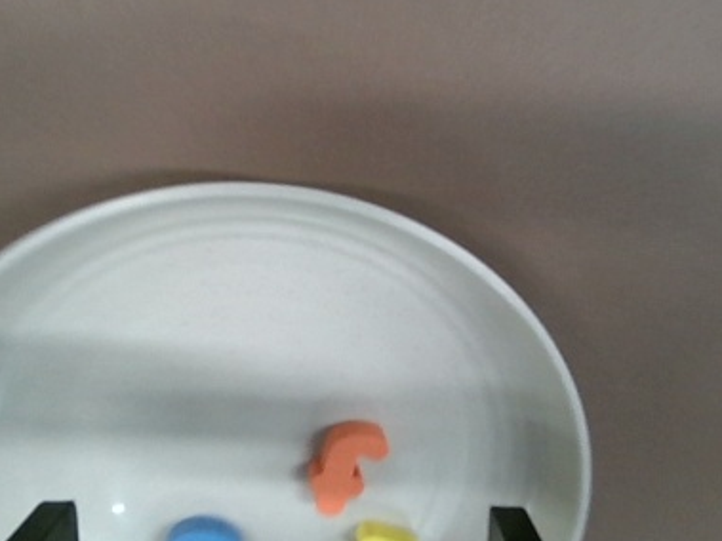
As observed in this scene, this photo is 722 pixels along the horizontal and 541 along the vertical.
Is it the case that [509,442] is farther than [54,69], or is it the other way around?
[509,442]

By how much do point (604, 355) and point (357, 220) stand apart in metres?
0.09

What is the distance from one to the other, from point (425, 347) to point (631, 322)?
0.210ft

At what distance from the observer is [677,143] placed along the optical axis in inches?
8.10

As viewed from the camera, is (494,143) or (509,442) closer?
(494,143)

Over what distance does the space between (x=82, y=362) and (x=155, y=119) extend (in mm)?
72

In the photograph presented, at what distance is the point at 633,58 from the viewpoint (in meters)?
0.20

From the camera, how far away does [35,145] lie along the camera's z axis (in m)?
0.19

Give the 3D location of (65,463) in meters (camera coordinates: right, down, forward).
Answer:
(-0.088, 0.058, 0.217)

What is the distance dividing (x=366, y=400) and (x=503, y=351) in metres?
0.04

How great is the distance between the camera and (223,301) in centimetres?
20.4

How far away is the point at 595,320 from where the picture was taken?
0.22 m

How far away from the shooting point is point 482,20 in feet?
0.62

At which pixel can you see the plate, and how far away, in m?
(12,351), 0.198 m

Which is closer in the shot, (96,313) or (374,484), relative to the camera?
(96,313)

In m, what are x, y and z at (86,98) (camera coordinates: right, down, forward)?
(-0.070, -0.044, 0.184)

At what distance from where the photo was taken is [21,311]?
0.627ft

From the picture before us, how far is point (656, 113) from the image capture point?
0.663 feet
